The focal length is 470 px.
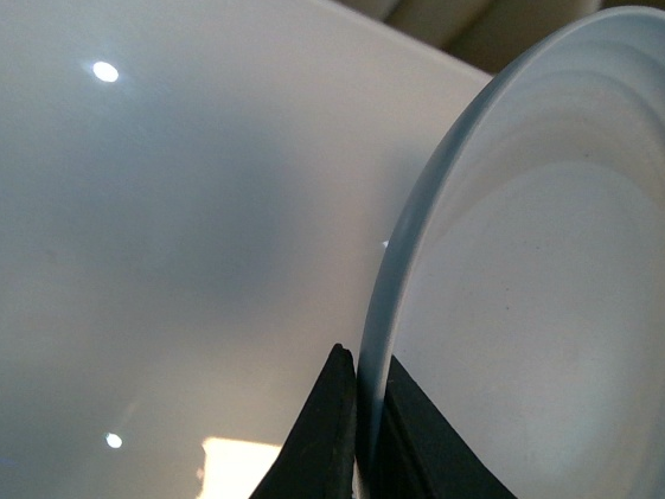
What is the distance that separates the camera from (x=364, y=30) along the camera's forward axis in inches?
21.85

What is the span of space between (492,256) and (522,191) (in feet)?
0.074

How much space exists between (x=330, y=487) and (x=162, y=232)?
1.213 feet

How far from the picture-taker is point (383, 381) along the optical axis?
84 millimetres

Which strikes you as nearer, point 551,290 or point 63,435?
point 551,290

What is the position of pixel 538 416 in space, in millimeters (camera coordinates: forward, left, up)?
(147, -64, -52)

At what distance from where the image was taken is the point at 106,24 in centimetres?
42.9

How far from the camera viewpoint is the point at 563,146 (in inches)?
5.82

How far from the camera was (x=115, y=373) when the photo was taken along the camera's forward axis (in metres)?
0.358

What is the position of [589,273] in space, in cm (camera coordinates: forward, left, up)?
(15.8, -8.5, -0.8)

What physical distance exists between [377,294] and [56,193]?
14.40 inches

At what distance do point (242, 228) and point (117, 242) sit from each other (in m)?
0.107

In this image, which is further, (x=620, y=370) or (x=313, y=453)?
(x=620, y=370)

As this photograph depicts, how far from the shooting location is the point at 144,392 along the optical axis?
36.3 cm

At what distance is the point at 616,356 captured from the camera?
16.9cm

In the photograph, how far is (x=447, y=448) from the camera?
7.1cm

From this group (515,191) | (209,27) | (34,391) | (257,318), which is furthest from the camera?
(209,27)

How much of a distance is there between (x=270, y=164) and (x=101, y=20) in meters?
0.200

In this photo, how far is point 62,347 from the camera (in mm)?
346

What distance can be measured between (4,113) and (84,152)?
66 millimetres

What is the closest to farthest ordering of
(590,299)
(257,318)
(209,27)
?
(590,299), (257,318), (209,27)

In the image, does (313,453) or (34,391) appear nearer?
(313,453)

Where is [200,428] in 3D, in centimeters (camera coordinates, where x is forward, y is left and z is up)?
(37.5, 10.6, -14.5)
